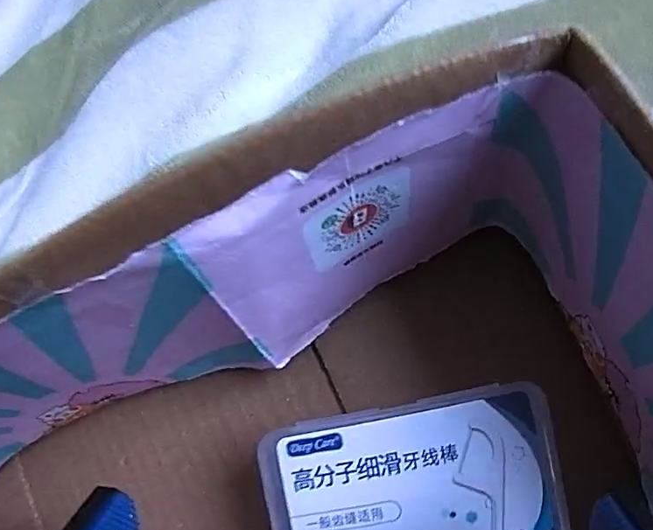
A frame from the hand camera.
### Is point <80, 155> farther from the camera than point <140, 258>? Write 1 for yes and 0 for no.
1

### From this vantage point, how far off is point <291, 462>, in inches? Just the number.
5.7

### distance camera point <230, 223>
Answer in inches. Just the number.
4.4

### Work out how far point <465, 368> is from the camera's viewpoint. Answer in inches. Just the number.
6.8

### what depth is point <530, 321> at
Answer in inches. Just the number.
6.8

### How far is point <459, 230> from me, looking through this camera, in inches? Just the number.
6.9

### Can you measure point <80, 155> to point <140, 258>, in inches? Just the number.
5.9

